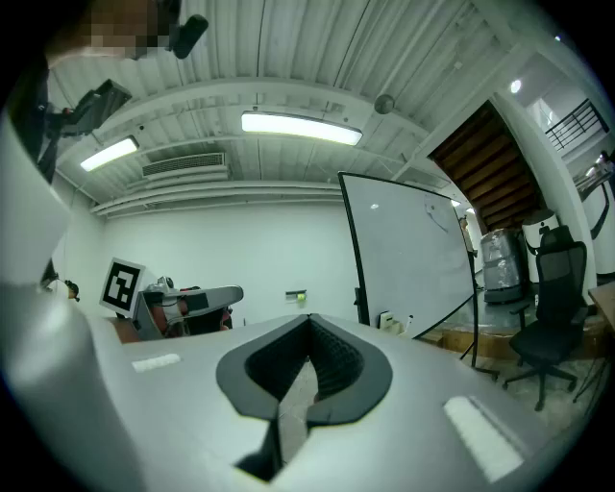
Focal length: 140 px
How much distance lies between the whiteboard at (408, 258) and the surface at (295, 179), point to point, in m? 2.20m
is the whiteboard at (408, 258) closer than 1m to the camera yes
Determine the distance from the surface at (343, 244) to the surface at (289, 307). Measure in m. 1.33m
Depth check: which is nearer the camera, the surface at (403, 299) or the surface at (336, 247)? the surface at (403, 299)
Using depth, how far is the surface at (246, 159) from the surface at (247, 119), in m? 0.90m
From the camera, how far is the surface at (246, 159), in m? 1.79m
